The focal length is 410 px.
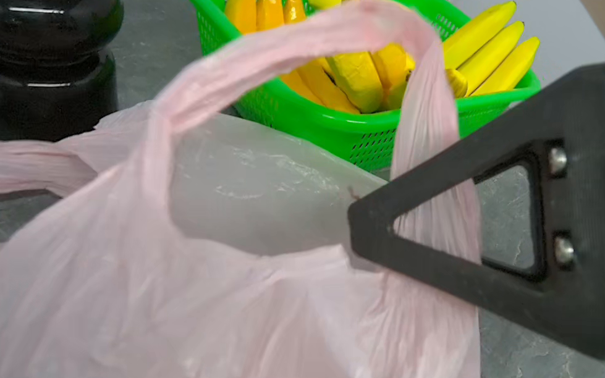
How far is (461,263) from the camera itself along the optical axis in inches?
4.26

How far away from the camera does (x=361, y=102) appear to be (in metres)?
0.380

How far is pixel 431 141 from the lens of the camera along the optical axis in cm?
13.3

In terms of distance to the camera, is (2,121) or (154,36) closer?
(2,121)

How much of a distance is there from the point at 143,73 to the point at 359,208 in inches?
14.55

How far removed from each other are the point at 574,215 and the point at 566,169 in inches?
0.44

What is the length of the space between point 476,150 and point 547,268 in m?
0.035

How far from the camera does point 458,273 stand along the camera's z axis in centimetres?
10.7

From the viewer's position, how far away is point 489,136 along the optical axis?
0.345ft

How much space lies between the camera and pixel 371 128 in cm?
30.2

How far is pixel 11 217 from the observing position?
299 millimetres

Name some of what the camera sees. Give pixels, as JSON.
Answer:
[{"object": "handle", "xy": [279, 36]}]

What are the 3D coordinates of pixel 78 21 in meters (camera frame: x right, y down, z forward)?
(-0.132, -0.096, 0.298)

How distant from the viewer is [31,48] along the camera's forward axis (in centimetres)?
29.2

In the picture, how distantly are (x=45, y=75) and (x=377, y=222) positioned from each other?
0.908 ft

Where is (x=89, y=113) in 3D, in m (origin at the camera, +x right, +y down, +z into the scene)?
(-0.147, -0.050, 0.342)

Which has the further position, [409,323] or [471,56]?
[471,56]
